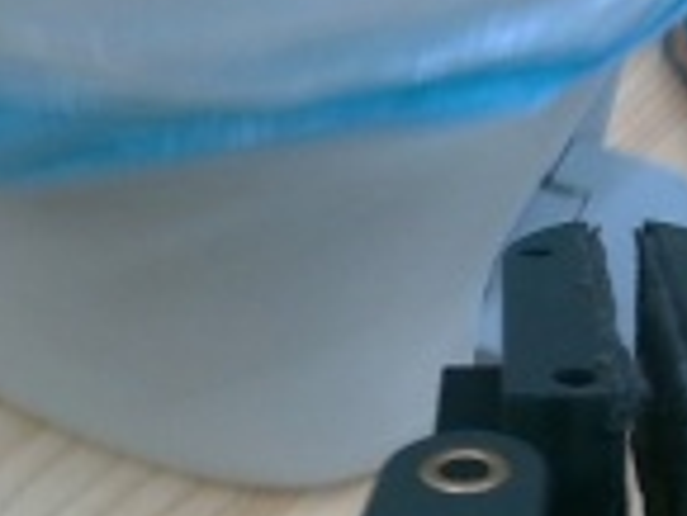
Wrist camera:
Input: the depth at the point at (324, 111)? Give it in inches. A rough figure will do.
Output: about 5 inches
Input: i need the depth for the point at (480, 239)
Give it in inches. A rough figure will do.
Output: about 8 inches
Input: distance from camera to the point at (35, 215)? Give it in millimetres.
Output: about 158 millimetres
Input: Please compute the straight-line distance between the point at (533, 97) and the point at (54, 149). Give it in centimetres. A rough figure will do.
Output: about 6 centimetres
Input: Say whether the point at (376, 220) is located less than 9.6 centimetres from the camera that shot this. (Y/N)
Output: N
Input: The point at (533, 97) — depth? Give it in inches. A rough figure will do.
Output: about 5 inches
